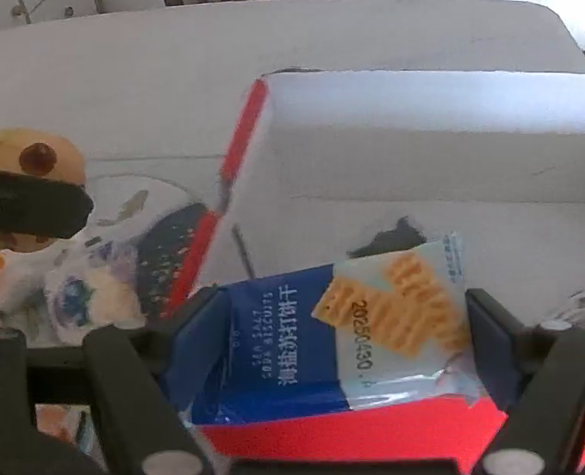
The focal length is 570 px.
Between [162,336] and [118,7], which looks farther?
[118,7]

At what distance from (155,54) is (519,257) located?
1.493ft

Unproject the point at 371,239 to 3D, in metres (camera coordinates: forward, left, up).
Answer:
(0.370, -0.052, -0.001)

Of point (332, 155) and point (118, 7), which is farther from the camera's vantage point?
point (118, 7)

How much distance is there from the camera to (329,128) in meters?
0.35

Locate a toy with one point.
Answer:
(33, 162)

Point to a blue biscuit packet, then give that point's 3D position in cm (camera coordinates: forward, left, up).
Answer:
(328, 341), at (11.9, -0.7, -2.2)

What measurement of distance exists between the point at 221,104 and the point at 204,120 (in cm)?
2.6

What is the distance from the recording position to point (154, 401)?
0.07 metres

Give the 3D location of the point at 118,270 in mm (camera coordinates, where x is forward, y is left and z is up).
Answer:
(344, 109, -23)

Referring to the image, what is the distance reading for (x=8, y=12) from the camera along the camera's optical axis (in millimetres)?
941

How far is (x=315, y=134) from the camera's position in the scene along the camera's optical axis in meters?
0.36

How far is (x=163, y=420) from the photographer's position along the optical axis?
0.221ft

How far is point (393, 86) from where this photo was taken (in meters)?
0.32

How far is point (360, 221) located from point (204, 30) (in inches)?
14.45

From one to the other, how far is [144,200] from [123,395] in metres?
0.39

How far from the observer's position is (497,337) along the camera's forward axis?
0.10 meters

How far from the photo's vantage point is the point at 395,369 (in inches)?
4.38

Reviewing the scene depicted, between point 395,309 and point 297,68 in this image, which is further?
point 297,68
